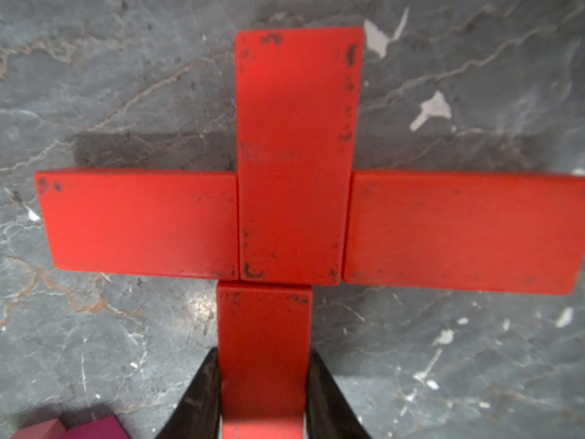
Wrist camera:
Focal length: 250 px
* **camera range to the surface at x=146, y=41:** 0.071 meters
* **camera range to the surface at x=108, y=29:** 0.070 meters
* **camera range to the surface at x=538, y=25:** 0.073 meters
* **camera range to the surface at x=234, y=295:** 0.072 meters
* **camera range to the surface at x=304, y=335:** 0.076 meters
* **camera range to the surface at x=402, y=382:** 0.102 meters
